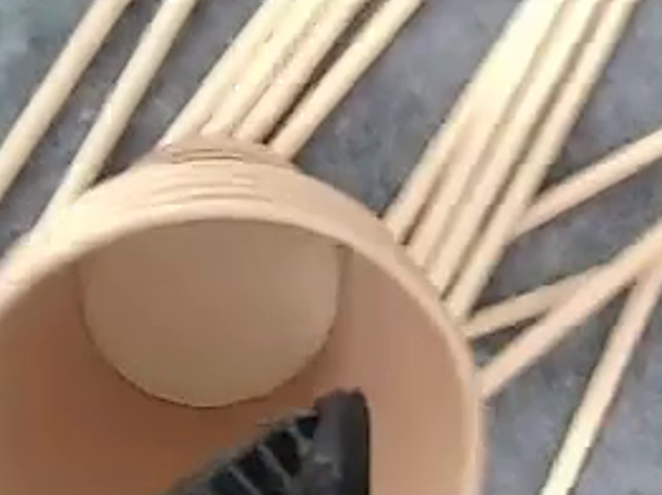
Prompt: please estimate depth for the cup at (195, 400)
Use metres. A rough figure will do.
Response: 0.27 m.

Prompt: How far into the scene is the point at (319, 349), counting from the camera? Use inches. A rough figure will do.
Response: 10 in.

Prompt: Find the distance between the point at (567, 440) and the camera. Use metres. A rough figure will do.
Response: 0.27 m.

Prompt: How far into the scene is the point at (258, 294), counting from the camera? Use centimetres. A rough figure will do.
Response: 26 cm.

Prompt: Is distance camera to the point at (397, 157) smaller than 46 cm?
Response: Yes.

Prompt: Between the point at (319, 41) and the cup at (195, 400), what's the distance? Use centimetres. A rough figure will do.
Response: 9 cm.

